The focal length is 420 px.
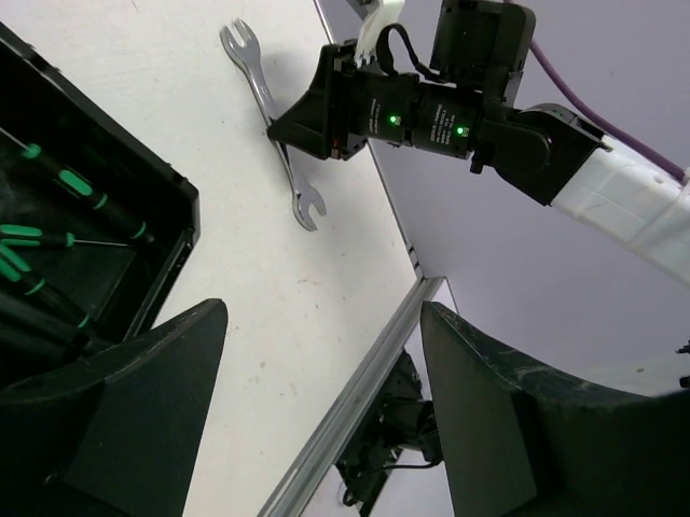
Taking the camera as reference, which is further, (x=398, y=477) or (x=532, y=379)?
(x=398, y=477)

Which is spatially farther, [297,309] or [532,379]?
[297,309]

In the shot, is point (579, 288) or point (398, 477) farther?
point (579, 288)

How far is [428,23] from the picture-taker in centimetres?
55.0

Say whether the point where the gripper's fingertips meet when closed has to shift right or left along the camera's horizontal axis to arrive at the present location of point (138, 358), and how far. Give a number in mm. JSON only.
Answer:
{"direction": "left", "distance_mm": 38}

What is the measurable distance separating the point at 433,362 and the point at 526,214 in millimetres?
557

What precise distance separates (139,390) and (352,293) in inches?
17.88

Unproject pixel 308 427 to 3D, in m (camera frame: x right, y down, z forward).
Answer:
(-0.030, 0.176, 0.451)

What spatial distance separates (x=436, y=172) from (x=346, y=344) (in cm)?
30.6

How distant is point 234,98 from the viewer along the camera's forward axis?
1.361 ft

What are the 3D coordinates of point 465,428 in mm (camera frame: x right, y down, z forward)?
(30, 39, 98)

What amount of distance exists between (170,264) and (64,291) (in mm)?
69

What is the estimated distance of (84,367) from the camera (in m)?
0.086

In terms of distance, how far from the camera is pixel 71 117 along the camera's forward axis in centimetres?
23.1

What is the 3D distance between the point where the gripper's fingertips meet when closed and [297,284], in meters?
0.311

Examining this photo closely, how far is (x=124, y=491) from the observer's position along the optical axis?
8.2 centimetres

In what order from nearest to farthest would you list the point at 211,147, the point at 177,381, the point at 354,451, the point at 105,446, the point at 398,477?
the point at 105,446 → the point at 177,381 → the point at 211,147 → the point at 354,451 → the point at 398,477

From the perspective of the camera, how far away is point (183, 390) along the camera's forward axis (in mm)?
111

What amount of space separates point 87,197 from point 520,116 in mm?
304

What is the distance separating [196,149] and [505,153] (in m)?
0.257

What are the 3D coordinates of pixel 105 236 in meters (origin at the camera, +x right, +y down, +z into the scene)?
(-0.165, -0.019, 0.299)

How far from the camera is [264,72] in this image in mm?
453

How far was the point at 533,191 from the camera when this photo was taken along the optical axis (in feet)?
1.063

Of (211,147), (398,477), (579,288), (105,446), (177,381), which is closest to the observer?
(105,446)

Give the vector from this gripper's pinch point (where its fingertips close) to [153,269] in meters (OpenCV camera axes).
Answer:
(-0.124, -0.012, 0.148)

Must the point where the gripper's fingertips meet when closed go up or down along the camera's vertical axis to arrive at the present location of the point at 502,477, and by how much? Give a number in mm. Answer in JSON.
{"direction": "down", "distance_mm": 22}

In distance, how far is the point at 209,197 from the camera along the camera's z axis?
1.249 ft
